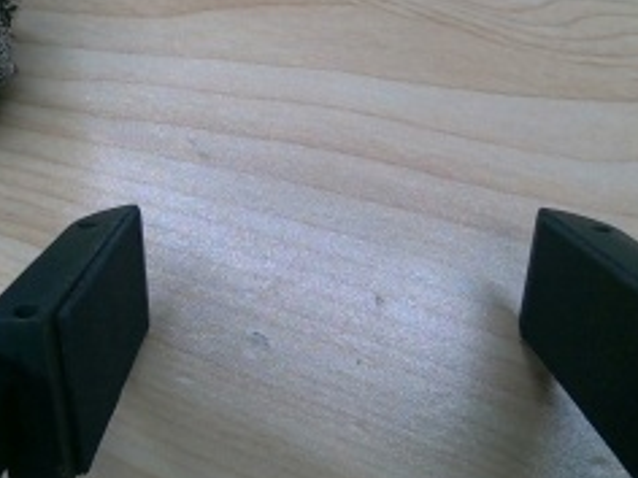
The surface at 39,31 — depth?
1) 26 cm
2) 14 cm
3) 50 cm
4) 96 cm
2) 14 cm
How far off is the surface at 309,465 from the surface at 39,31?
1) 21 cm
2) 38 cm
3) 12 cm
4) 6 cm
3) 12 cm
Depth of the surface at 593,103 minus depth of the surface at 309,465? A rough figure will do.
4 cm
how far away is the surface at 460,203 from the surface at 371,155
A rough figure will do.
2 cm
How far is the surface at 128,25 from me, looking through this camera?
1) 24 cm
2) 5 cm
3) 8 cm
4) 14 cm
4) 14 cm
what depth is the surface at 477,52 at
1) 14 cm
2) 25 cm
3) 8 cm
1) 14 cm
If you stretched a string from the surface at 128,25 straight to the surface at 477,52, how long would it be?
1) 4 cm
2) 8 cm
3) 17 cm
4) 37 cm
2) 8 cm
